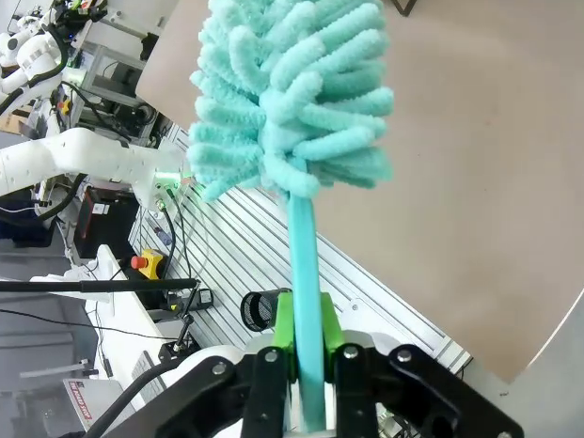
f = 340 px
Operator: Measure the surface at (95, 59) to the surface at (212, 72), straight line. Give it in centimeters. Round it.
Robot: 222 cm
Operator: Measure the surface at (355, 176) to the surface at (174, 273), straight line. Give it in centimeters. Round it.
Robot: 94 cm
Operator: Measure the surface at (5, 250) to the surface at (109, 32), straight line. Give it in centimeters. Round it.
Robot: 278 cm
Operator: Please tell me the depth of the surface at (174, 273) as seen from the camera. Give it in centimeters. Round it.
Robot: 96 cm
Operator: is the surface at (5, 250) more distant from the lens than the surface at (109, 32)
Yes or no?
Robot: Yes
Operator: How far away from the viewer does the surface at (212, 72) sit (centimeters)? Round it.
Robot: 12 cm
Operator: How much farther from the camera is the surface at (95, 59) than the surface at (428, 431) (centimeters)? Round it.
Robot: 163 cm
